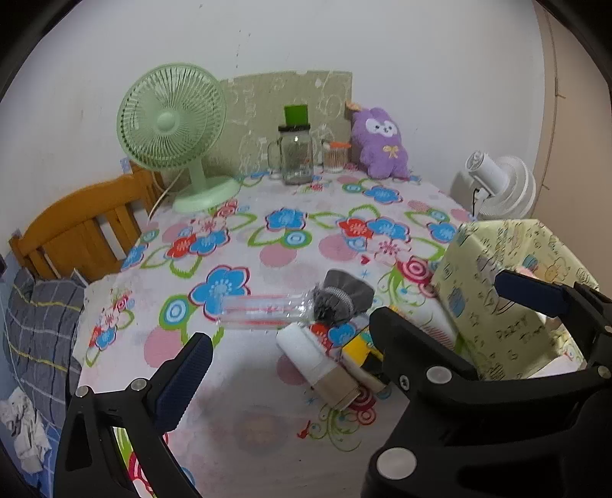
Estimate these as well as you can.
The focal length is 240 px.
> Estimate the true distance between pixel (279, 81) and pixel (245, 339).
0.594m
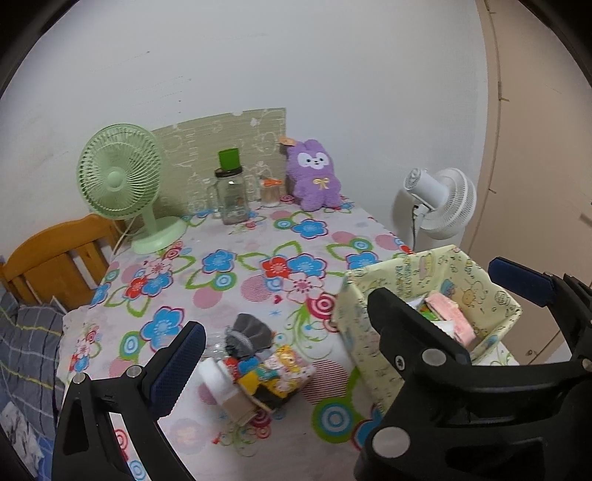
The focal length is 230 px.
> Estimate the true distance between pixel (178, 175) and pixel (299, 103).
0.411m
